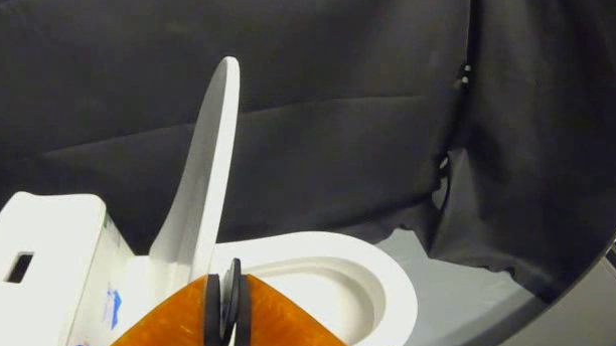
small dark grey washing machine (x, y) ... no small dark grey washing machine visible
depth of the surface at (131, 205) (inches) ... 28
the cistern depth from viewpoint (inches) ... 11
